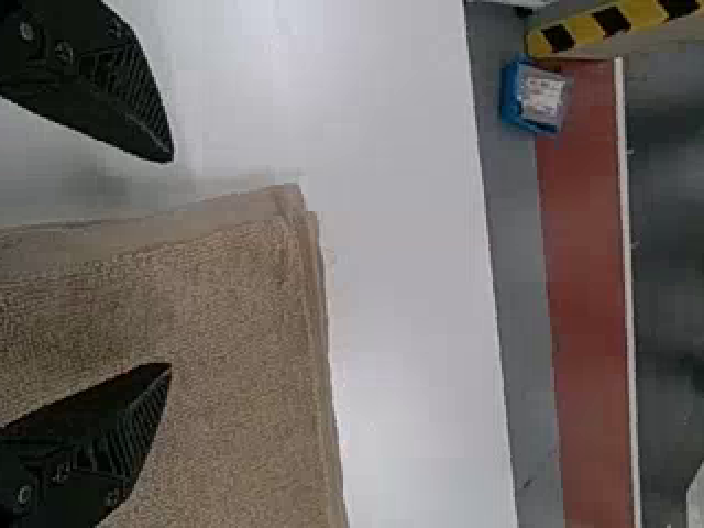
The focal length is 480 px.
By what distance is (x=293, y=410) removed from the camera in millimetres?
250

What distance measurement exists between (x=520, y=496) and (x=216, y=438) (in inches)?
83.34

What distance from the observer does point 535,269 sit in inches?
77.91

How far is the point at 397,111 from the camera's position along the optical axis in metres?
0.286

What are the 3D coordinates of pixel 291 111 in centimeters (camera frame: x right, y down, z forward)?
(-3.1, -7.7, 23.9)

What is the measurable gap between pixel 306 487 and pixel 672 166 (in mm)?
3482

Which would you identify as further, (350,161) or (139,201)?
(350,161)

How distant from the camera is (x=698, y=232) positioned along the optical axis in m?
3.400

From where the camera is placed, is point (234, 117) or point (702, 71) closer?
point (234, 117)

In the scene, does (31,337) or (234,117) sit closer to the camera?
(31,337)

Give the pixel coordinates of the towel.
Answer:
[238,331]

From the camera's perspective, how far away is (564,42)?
178.3 cm

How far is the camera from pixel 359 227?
10.74 inches

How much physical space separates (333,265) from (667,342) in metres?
3.509

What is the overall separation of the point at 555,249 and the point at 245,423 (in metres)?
2.077

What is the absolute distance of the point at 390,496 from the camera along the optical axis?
30.3 cm

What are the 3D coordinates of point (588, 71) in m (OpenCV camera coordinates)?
(1.103, -0.900, 2.204)

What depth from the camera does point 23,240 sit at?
17.1 centimetres
